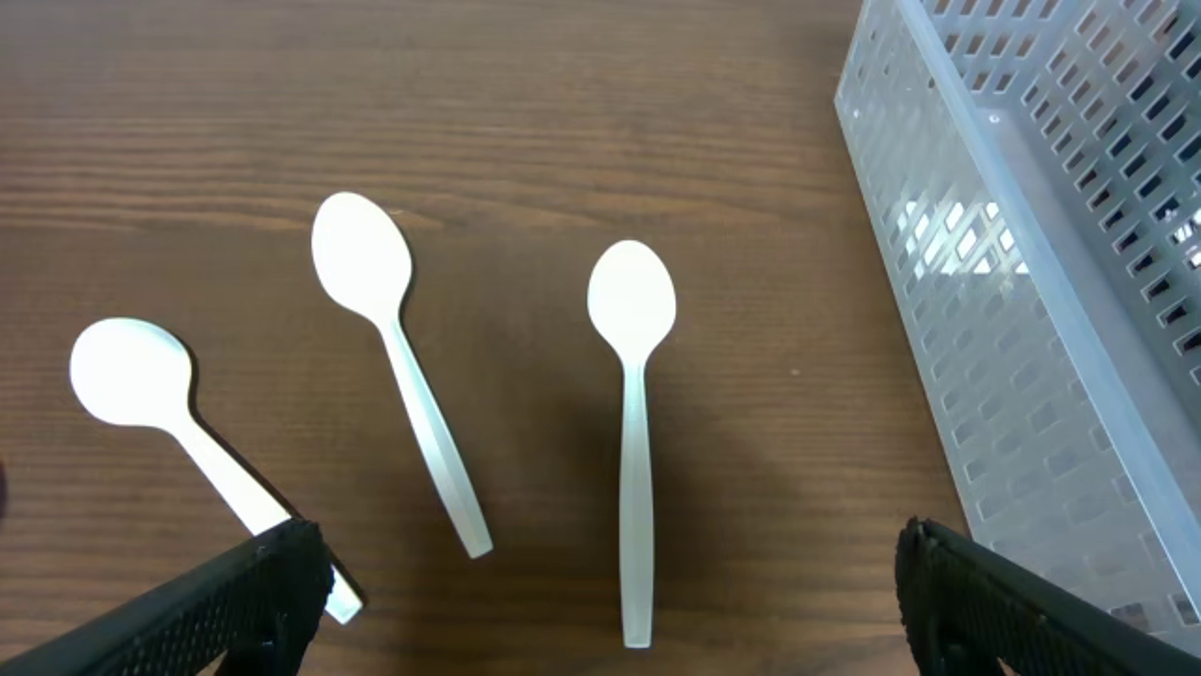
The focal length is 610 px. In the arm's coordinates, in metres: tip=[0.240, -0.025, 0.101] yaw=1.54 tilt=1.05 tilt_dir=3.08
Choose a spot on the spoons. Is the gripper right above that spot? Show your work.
Spoons: at (633, 303)
Spot straight below the gripper: (582, 651)
Error right in the picture ≈ 0.018 m
Error up in the picture ≈ 0.133 m
Picture right, in the arm's axes = (cos(yaw), sin(yaw)) = (cos(1.54), sin(1.54)) = (0.031, 1.000)
Picture up, in the arm's axes = (-sin(yaw), cos(yaw)) = (-1.000, 0.031)
Move = error right * picture right + error up * picture up = 0.018 * (0.031, 1.000) + 0.133 * (-1.000, 0.031) = (-0.132, 0.022) m
New position = tip + move = (0.240, -0.025) + (-0.132, 0.022) = (0.108, -0.003) m
Distance to move = sqrt((-0.132)^2 + 0.022^2) = 0.134 m
Lined up (within 0.02 m)? 0.134 >= 0.02, so no
